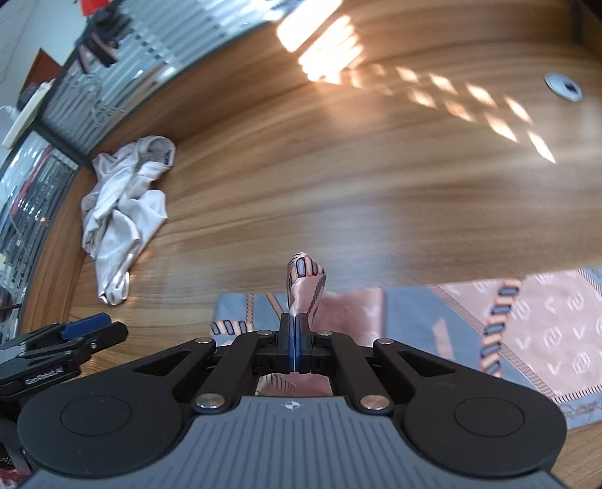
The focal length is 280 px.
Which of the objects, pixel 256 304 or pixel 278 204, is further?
pixel 278 204

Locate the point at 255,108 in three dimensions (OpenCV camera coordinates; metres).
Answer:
(-0.073, -0.271, 0.479)

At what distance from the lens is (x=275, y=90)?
0.46 metres

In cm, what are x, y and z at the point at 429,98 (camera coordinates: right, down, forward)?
(17.8, -20.0, 29.7)

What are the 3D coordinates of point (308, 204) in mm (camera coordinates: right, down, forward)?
(16, -53, 313)

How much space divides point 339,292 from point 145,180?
0.46 meters

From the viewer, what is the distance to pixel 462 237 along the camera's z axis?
0.21 meters

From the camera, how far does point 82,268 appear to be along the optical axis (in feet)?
1.93

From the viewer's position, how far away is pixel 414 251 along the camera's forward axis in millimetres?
232

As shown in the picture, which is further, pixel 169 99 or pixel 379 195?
pixel 169 99

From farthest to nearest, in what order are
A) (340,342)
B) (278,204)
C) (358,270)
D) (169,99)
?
1. (169,99)
2. (278,204)
3. (358,270)
4. (340,342)

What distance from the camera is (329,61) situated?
0.40 m

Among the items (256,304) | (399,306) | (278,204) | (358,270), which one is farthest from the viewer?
(278,204)

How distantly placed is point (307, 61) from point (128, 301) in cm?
51.3

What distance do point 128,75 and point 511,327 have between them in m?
0.71

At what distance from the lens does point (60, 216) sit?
54.7cm

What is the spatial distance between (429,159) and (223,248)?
0.873 feet

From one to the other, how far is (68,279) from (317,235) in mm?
673

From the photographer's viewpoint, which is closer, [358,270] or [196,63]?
[358,270]

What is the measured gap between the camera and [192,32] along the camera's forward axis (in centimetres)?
35.3

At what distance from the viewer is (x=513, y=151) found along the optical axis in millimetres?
214

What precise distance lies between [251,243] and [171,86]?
396mm

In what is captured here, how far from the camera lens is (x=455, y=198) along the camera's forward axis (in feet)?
0.76
